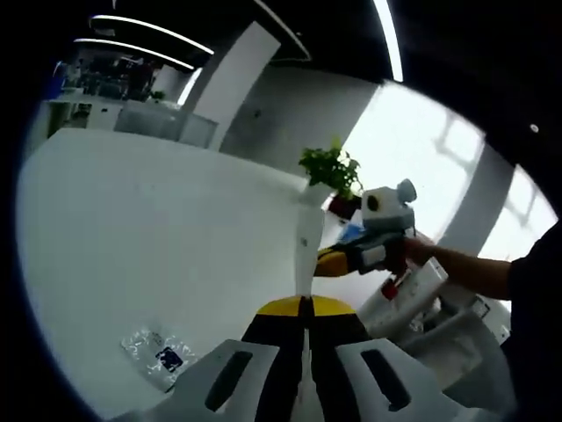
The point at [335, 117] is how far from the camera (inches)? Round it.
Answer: about 90 in
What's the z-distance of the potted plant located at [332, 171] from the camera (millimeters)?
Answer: about 940 mm
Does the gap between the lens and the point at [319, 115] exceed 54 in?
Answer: yep
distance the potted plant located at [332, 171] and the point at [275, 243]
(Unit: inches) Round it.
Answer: about 25 in
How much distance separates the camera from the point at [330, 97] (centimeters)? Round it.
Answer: about 228 cm
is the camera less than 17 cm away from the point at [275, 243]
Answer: nope
